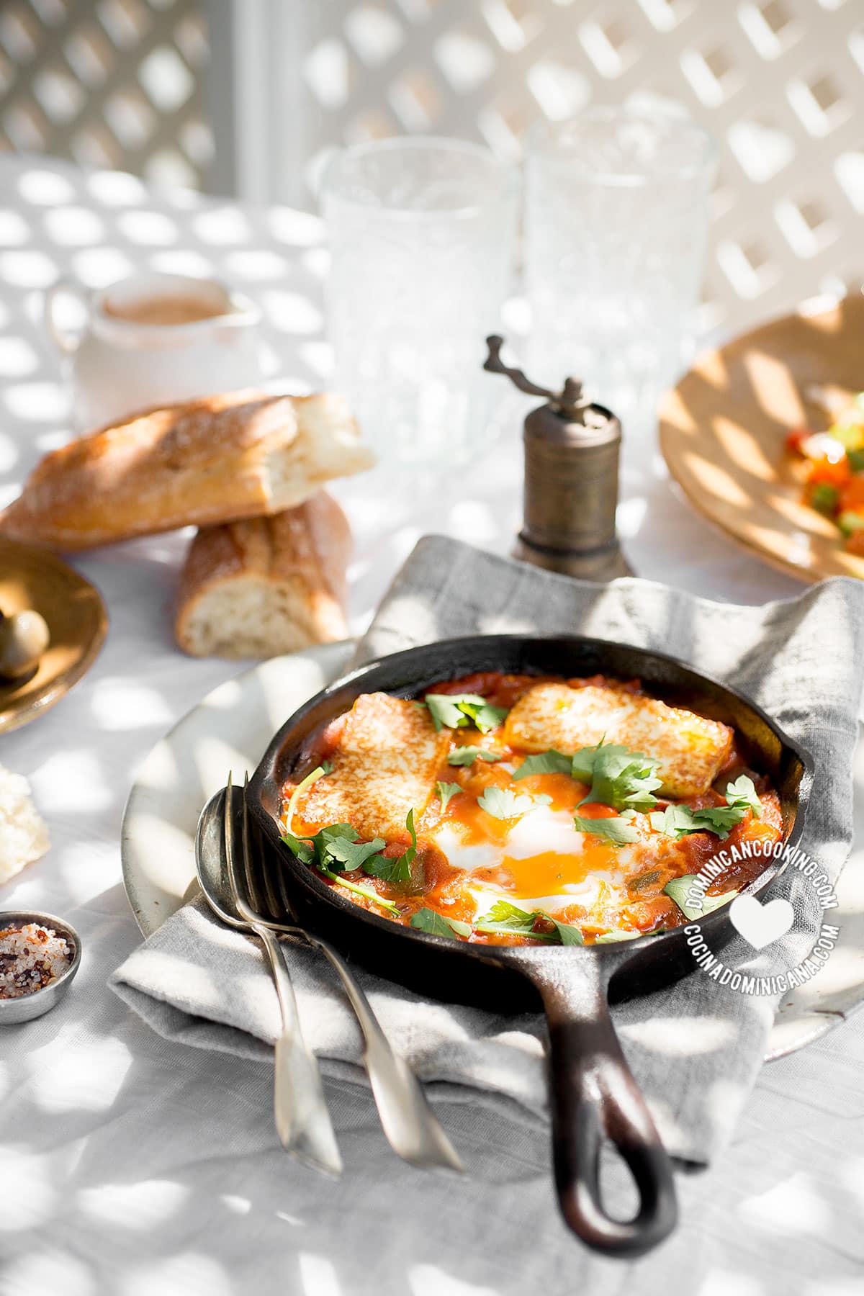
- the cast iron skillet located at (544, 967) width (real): 183 millimetres
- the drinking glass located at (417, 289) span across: 82 millimetres
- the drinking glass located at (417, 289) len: 149 millimetres
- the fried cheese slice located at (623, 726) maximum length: 73 millimetres
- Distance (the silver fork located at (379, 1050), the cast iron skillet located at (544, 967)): 52 millimetres
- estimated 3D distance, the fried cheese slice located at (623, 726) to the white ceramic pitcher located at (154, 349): 313 millimetres
